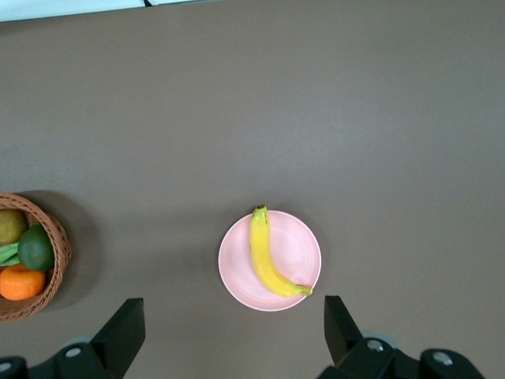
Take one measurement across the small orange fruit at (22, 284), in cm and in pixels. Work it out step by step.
Real size ≈ 6.2 cm
Opposite edges: (22, 265), (22, 299)
Size in the image = 299 - 265 = 34 px
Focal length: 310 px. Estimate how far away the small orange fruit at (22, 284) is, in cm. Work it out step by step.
Depth = focal length * real size / size in the image = 310 * 6.2 / 34 = 56.5 cm
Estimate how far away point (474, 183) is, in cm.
58.4
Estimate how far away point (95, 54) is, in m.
0.60
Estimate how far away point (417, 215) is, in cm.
59.2
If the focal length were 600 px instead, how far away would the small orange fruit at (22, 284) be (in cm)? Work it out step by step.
Depth = focal length * real size / size in the image = 600 * 6.2 / 34 = 109.4 cm
